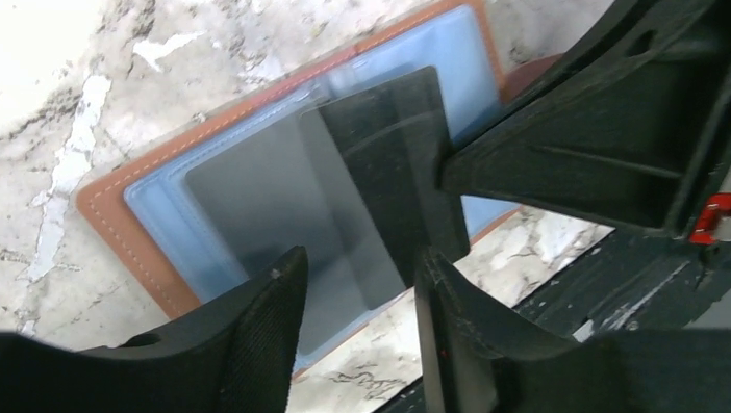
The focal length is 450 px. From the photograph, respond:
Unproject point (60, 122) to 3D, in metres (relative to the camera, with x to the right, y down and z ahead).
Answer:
(-0.086, -0.024, 0.130)

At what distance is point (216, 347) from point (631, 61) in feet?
0.433

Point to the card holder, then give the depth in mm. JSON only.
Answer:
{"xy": [119, 226], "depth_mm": 139}

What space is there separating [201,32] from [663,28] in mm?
135

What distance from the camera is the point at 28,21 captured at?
0.121 m

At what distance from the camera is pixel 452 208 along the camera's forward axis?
0.616 ft

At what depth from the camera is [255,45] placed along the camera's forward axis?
5.81 inches

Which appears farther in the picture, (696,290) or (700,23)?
(696,290)

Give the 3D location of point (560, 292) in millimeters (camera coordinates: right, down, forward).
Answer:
(113, 50, 256)

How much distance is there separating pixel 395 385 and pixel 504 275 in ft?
0.254

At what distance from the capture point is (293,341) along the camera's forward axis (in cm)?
11.9

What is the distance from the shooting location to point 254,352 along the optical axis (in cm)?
8.4

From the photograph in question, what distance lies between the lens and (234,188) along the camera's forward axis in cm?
14.7

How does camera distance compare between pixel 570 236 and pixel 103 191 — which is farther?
pixel 570 236

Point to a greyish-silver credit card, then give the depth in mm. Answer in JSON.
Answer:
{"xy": [250, 188], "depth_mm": 149}

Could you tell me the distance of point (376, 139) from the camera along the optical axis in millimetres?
164

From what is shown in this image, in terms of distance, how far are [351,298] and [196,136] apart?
0.270 feet

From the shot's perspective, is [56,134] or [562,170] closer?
[56,134]

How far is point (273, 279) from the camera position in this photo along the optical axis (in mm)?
110
